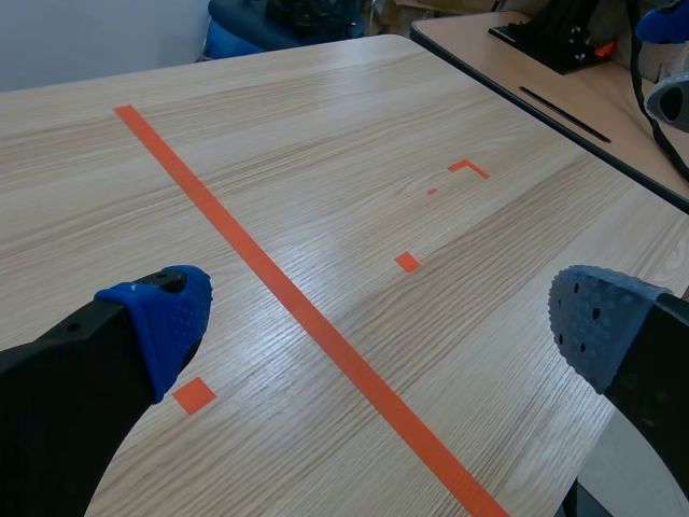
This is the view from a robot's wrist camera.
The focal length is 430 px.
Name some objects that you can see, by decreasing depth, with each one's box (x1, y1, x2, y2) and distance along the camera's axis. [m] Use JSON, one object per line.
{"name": "blue chair", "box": [206, 0, 365, 57], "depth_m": 1.211}
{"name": "orange tape strip", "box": [395, 252, 421, 273], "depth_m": 0.395}
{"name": "orange tape strip", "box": [114, 106, 508, 517], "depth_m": 0.278}
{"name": "orange tape strip", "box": [173, 377, 215, 415], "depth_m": 0.272}

